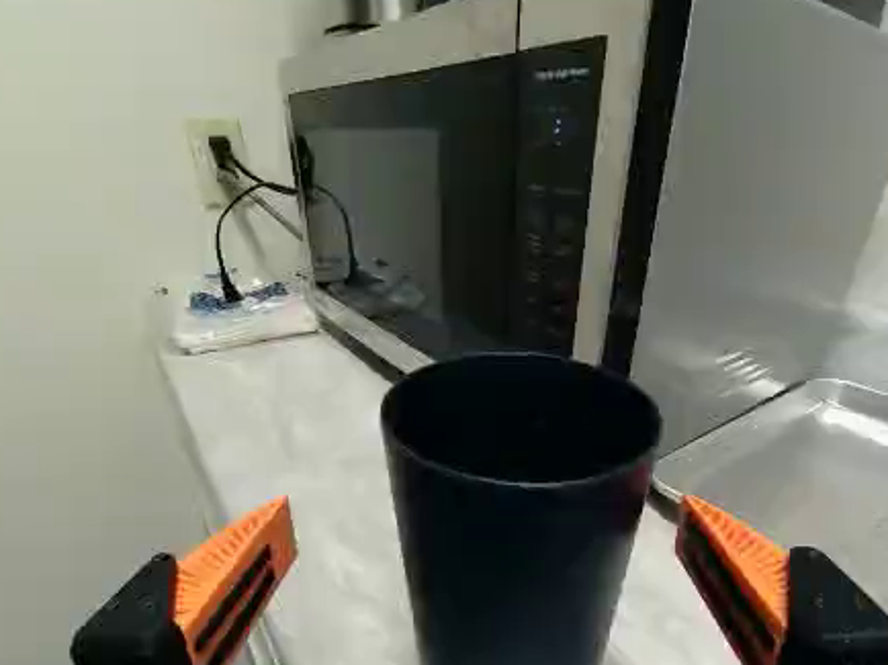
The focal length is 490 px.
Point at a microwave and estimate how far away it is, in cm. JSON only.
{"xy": [614, 160], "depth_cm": 24.1}
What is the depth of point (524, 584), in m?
0.136
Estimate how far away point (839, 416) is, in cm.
50.2
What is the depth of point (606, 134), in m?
0.240
